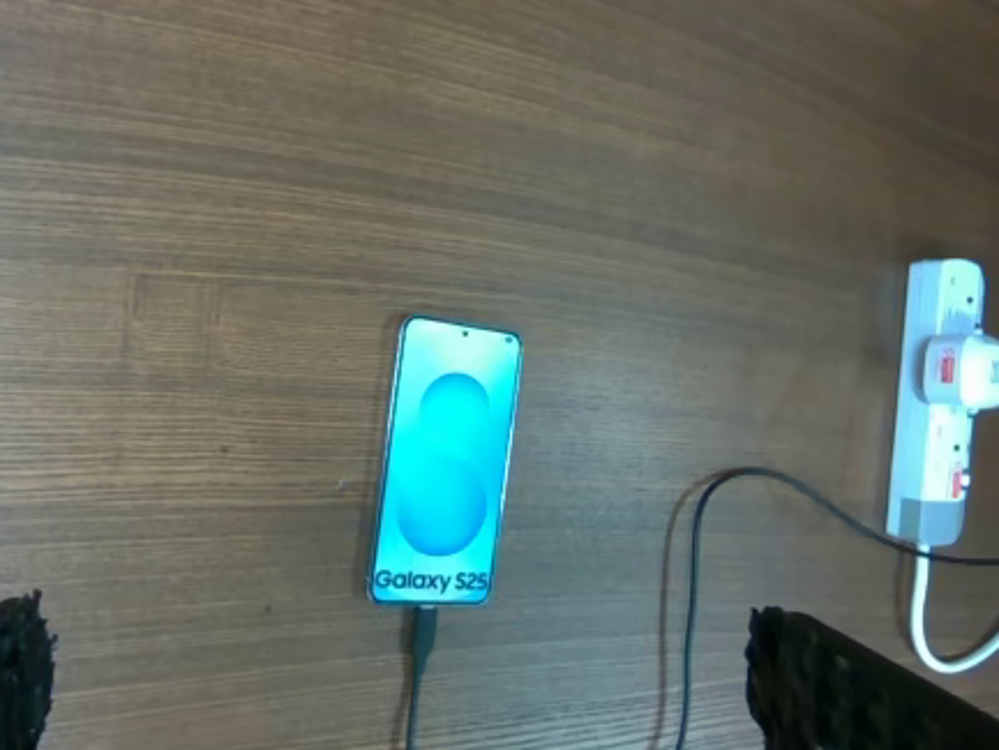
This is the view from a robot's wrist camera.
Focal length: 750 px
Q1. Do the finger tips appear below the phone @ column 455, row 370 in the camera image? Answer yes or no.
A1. yes

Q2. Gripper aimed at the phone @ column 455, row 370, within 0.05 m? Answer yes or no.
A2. no

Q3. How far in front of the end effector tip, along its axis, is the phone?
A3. 0.280 m

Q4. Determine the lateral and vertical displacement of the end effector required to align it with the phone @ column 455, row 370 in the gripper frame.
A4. 0.021 m right; 0.094 m down

